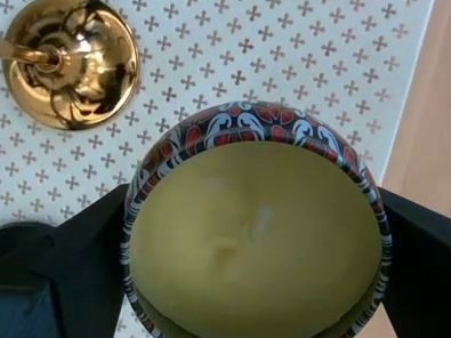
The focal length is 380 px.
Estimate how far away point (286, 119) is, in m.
0.080
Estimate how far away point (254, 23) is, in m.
0.178
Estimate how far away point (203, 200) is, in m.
0.084
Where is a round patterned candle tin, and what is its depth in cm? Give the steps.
Position in the image: (252, 240)
Endpoints: (126, 224), (387, 224)
Apparent span = 387 - 126 = 261 px
Real span ≈ 5.6 cm
Depth = focal length * real span / apparent span = 380 * 5.6 / 261 = 8.2 cm
